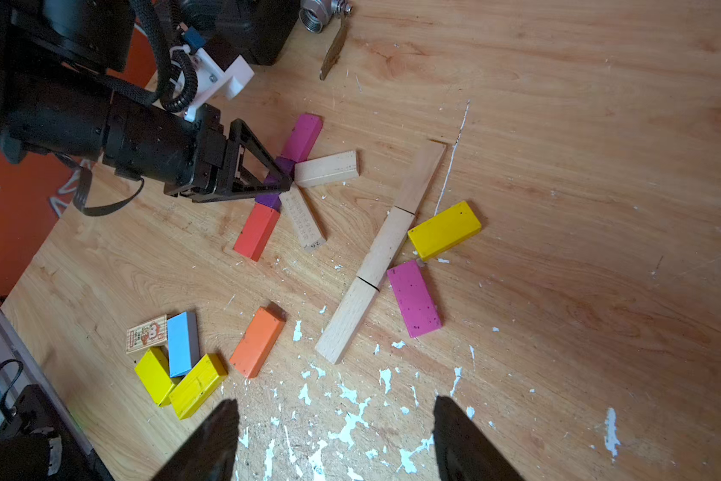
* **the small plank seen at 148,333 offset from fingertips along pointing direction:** 0.201 m
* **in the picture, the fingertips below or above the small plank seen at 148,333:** below
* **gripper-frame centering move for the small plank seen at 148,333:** 0.227 m to the left and 0.148 m down
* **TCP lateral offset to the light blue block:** 0.174 m to the left
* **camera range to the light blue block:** 0.321 m
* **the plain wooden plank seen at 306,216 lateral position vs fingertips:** 0.037 m to the left
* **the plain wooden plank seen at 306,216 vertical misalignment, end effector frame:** 0.025 m down
